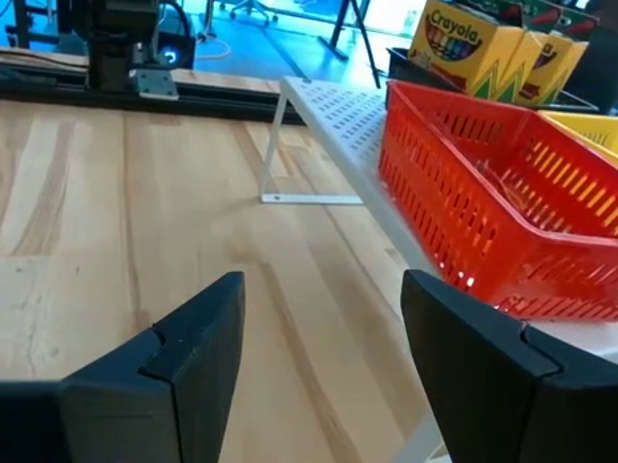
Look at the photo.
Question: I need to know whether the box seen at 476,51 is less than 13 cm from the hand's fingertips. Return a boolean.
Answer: False

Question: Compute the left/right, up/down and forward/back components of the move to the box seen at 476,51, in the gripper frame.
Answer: Right: 11.5 cm; up: 6.2 cm; forward: 22.2 cm

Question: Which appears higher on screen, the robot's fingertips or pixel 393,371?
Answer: The robot's fingertips

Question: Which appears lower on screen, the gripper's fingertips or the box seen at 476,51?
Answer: The gripper's fingertips

